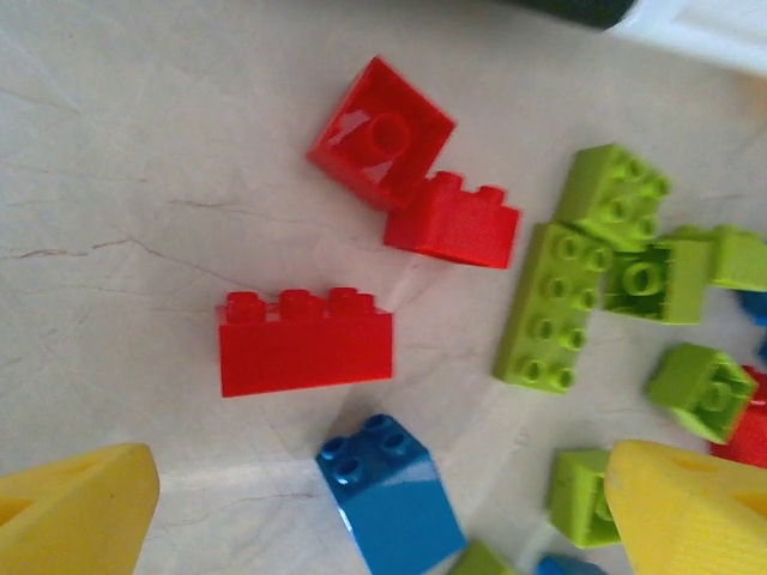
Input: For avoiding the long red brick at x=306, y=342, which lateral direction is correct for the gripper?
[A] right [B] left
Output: [A] right
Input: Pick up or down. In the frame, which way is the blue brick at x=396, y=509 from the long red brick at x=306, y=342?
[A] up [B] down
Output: [B] down
